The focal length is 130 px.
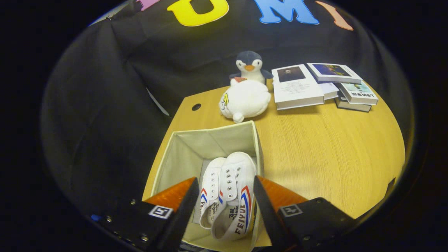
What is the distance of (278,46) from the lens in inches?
19.51

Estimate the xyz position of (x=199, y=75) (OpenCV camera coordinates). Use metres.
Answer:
(-0.155, -0.360, 0.732)

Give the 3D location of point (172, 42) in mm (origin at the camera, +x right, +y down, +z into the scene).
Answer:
(-298, -555, 541)

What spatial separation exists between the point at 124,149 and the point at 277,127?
80.8 cm

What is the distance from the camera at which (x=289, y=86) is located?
15.61 inches

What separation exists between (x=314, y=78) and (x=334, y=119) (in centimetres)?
21.2

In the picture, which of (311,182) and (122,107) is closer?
(311,182)

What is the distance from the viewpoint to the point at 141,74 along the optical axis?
2.329 ft

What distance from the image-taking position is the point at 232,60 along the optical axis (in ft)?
2.072

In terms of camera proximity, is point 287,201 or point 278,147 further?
point 278,147

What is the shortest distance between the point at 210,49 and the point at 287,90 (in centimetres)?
49.2

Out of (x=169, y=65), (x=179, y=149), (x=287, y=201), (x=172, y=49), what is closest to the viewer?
(x=287, y=201)

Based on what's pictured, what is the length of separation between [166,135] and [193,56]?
52.5 cm

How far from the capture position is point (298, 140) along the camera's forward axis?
1.092 feet

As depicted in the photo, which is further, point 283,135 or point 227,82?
point 227,82

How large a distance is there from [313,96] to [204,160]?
1.362 ft

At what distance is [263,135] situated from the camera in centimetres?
39.2

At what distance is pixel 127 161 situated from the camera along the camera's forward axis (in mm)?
581

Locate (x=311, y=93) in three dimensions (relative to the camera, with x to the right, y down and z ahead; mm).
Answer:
(275, -122, 326)

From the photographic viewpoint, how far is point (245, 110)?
41.6 centimetres

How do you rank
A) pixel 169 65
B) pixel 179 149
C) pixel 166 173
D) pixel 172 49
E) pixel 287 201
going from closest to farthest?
pixel 287 201
pixel 166 173
pixel 179 149
pixel 172 49
pixel 169 65

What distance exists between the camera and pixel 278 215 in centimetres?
6.0

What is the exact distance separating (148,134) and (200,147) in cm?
64.2
